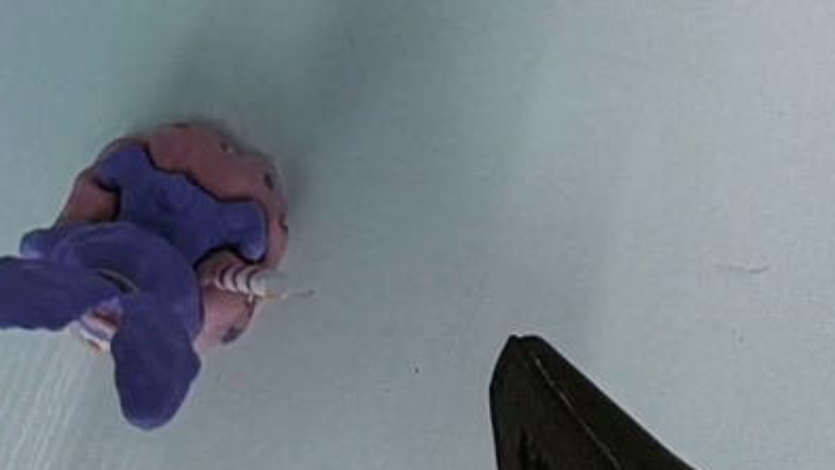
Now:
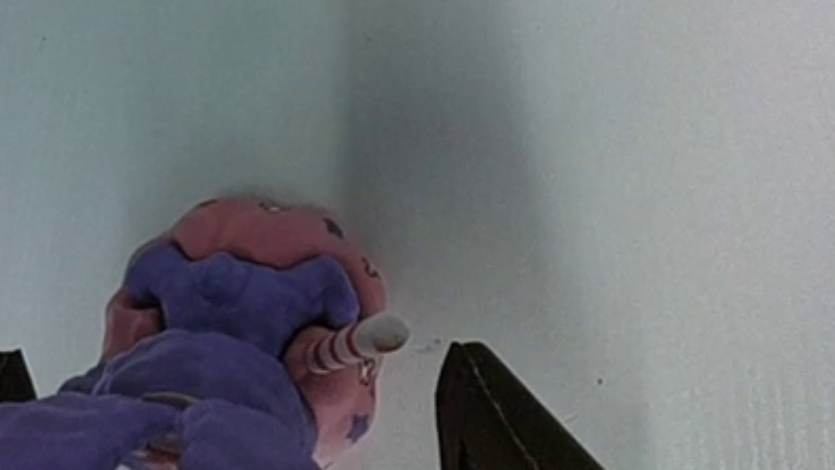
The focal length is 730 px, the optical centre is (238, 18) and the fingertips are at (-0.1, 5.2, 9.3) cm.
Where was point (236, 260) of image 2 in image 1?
[189, 183]
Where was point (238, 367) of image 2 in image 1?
[167, 269]
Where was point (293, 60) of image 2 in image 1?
[286, 33]
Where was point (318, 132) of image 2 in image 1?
[284, 99]
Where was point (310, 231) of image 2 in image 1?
[251, 178]
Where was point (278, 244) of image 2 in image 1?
[224, 180]
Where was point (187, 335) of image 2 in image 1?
[137, 231]
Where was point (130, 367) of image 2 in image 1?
[91, 242]
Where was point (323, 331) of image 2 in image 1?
[232, 257]
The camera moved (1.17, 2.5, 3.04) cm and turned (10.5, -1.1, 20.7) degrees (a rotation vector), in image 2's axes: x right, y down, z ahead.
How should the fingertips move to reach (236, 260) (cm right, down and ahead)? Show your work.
Match in image 1: (189, 183)
Lens distortion: small
Corrected for the turn = (189, 183) rotated by (-10.5, 1.1, -20.7) degrees = (290, 333)
Disparity in y = 333 - 260 = 73 px
Pixels from centre = 333 - 18 = 315 px
Depth = (focal length × move down - pixels from centre × move ahead) / disparity = (730 × 2.5 - 315 × 3.04) / 73 = (1825 - 957.6) / 73 = 867.4 / 73 = 11.9 cm
Right of the camera ≈ 0.0 cm
Down from the camera ≈ 4.1 cm
From the fingertips = (right, down, depth) - fingertips = (0.0, 4.1, 11.9) - (-0.1, 5.2, 9.3) = (0.1, -1.1, 2.6) cm
Would the fingertips close on that exact spot? no
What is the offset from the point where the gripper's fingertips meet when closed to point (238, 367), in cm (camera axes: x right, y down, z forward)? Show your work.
Match in image 1: (167, 269)
Lens distortion: too large to triangulate
Depth by eye ≈ 9.8 cm
Right of the camera ≈ 0.0 cm
Down from the camera ≈ 5.1 cm
From the fingertips = (right, down, depth) - fingertips = (0.0, 5.1, 9.8) - (-0.1, 5.2, 9.3) = (0.1, -0.1, 0.5) cm
Would the fingertips close on that exact spot? yes
